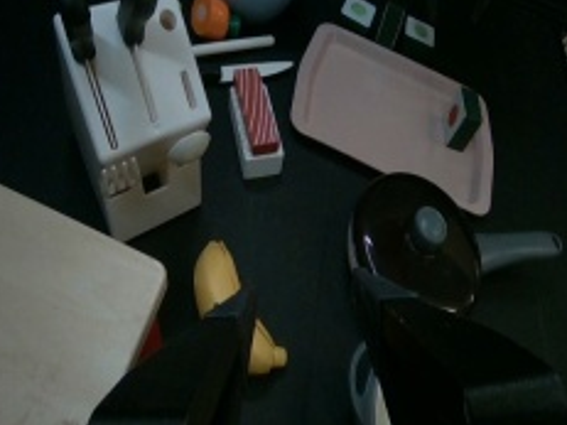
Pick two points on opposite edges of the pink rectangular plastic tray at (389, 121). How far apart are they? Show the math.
Real span ≈ 22.8 cm
Edges: (298, 70), (492, 161)
Apparent span = sqrt((492 - 298)^2 + (161 - 70)^2) = 214 px
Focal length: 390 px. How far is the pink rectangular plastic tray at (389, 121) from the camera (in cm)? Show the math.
Depth = focal length * real span / apparent span = 390 * 22.8 / 214 = 41.6 cm
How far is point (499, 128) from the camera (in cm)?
47.0
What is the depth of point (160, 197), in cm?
29.8
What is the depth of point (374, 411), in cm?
22.7
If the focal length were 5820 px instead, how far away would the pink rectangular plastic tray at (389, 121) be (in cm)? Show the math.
Depth = focal length * real span / apparent span = 5820 * 22.8 / 214 = 620.1 cm
